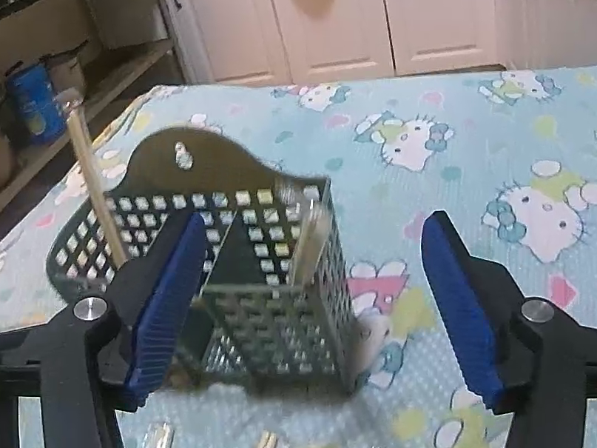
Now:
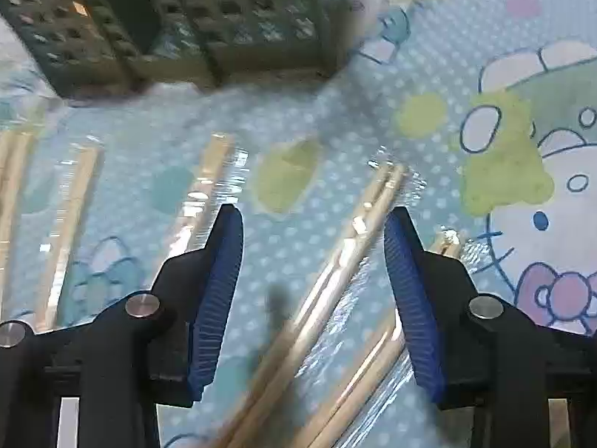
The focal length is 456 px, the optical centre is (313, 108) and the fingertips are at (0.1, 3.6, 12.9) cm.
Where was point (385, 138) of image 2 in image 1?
[383, 440]
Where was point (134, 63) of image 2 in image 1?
[195, 369]
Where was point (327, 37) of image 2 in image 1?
[343, 370]
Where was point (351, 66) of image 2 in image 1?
[360, 392]
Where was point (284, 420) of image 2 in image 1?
out of view
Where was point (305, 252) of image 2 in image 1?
out of view
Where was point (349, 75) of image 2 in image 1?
[359, 400]
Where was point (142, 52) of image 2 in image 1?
[201, 362]
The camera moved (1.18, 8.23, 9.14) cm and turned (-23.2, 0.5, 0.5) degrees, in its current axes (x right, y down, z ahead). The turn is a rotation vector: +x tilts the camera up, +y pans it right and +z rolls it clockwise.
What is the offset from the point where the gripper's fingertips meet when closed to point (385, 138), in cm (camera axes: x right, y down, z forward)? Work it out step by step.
Match in image 1: (383, 440)
Lens distortion: too large to triangulate
Estimated depth ≈ 17.6 cm
Right of the camera = (x − centre x) × depth ÷ focal length = (385 − 313) × 17.6 ÷ 456 = 2.8 cm
Down from the camera = (y − centre y) × depth ÷ focal length = (138 − 108) × 17.6 ÷ 456 = 1.2 cm
Offset = (right, down, depth) − fingertips = (2.8, 1.2, 17.6) − (0.1, 3.6, 12.9) = (2.7, -2.4, 4.7) cm
Would closing now pinch that exact spot? no
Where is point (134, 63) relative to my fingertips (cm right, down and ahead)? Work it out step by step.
Match in image 1: (195, 369)
Lens distortion: too large to triangulate
Estimated depth ≈ 22.2 cm
Right of the camera ≈ -9.3 cm
Down from the camera ≈ -2.3 cm
Offset = (right, down, depth) − fingertips = (-9.3, -2.3, 22.2) − (0.1, 3.6, 12.9) = (-9.4, -5.9, 9.3) cm
Would closing now pinch that exact spot? no
